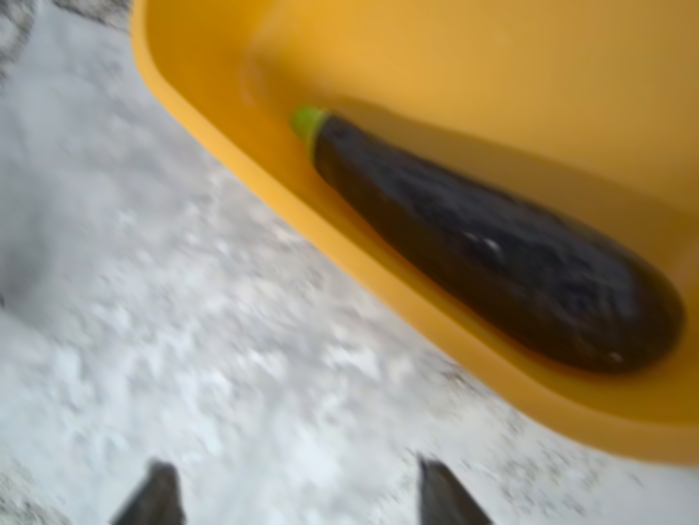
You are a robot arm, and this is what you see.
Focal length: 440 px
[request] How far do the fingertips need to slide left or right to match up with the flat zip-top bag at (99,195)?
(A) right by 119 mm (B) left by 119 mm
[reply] B
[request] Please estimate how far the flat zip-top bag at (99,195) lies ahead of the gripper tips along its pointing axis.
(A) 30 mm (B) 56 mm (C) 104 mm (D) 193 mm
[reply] D
